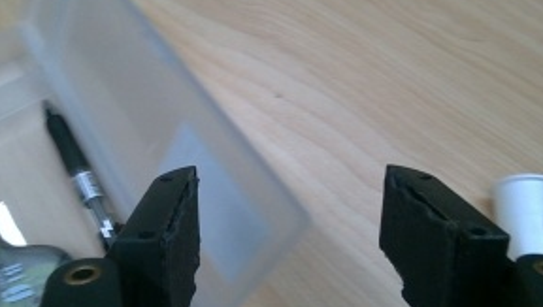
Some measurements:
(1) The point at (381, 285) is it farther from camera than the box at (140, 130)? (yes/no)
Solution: no
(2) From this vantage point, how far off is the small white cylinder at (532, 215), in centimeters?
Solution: Somewhere near 17.2 cm.
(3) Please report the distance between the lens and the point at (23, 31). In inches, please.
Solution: Maybe 10.1 in.
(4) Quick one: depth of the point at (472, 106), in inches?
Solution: 9.1 in from the camera.
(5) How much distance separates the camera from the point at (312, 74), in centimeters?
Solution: 24.1 cm.
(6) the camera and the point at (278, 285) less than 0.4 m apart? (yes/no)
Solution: yes
